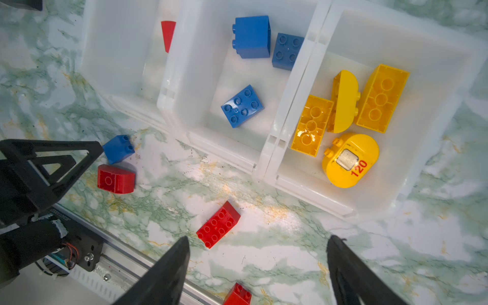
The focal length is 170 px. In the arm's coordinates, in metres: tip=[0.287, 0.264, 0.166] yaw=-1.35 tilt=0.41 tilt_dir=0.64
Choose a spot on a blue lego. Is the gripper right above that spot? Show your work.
Blue lego: at (251, 43)
Spot straight below the gripper: (272, 183)
Offset right in the picture ≈ -0.024 m
Offset up in the picture ≈ 0.153 m
Picture right, in the arm's axes = (cos(yaw), sin(yaw)) = (cos(-1.35), sin(-1.35)) = (0.219, -0.976)
Picture up, in the arm's axes = (-sin(yaw), cos(yaw)) = (0.976, 0.219)
Move = offset right · picture right + offset up · picture up = -0.024 · (0.219, -0.976) + 0.153 · (0.976, 0.219) = (0.144, 0.057) m
Target = tip + move = (0.287, 0.264) + (0.144, 0.057) = (0.431, 0.321) m
Distance to move = √(0.144² + 0.057²) = 0.155 m
Lined up (within 0.02 m)? 0.155 ≥ 0.02, so no
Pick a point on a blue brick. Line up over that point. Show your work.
Blue brick: at (243, 106)
Spot straight below the gripper: (272, 183)
Offset right in the picture ≈ -0.039 m
Offset up in the picture ≈ 0.090 m
Picture right, in the arm's axes = (cos(yaw), sin(yaw)) = (cos(-1.35), sin(-1.35)) = (0.219, -0.976)
Picture up, in the arm's axes = (-sin(yaw), cos(yaw)) = (0.976, 0.219)
Move = offset right · picture right + offset up · picture up = -0.039 · (0.219, -0.976) + 0.090 · (0.976, 0.219) = (0.079, 0.058) m
Target = tip + move = (0.287, 0.264) + (0.079, 0.058) = (0.366, 0.322) m
Distance to move = √(0.079² + 0.058²) = 0.098 m
Lined up before the move (within 0.02 m)? 0.098 ≥ 0.02, so no
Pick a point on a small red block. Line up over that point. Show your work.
Small red block: at (116, 181)
Spot straight below the gripper: (272, 183)
Offset right in the picture ≈ -0.252 m
Offset up in the picture ≈ -0.015 m
Picture right, in the arm's axes = (cos(yaw), sin(yaw)) = (cos(-1.35), sin(-1.35)) = (0.219, -0.976)
Picture up, in the arm's axes = (-sin(yaw), cos(yaw)) = (0.976, 0.219)
Move = offset right · picture right + offset up · picture up = -0.252 · (0.219, -0.976) + (-0.015) · (0.976, 0.219) = (-0.070, 0.243) m
Target = tip + move = (0.287, 0.264) + (-0.070, 0.243) = (0.217, 0.507) m
Distance to move = √((-0.070)² + 0.243²) = 0.253 m
Lined up before the move (within 0.02 m)? 0.253 ≥ 0.02, so no
